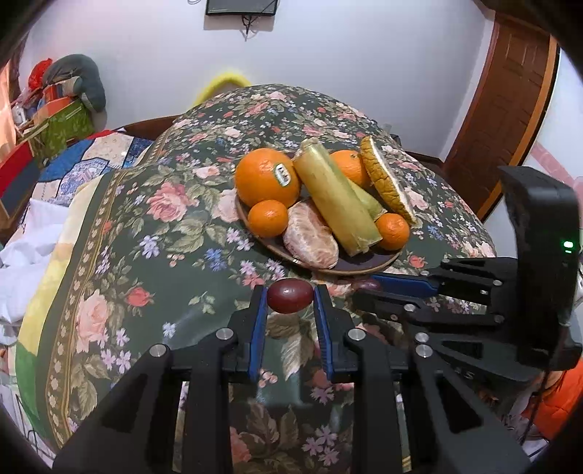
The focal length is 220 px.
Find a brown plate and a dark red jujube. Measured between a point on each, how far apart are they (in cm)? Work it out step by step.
Brown plate: at (364, 266), depth ≈ 19.4 cm
Dark red jujube: at (290, 295), depth ≈ 11.4 cm
Gap in the image plane ≈ 6.6 cm
Depth gap = 19.4 - 11.4 = 8.0 cm
Straight-line distance = √(gap in the image plane² + depth gap²) = √(6.6² + 8.0²) = 10.4 cm
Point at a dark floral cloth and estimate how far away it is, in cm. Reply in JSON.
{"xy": [153, 233], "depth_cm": 18.1}
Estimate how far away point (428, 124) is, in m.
1.623
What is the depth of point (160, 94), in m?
1.034
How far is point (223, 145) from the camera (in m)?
0.363
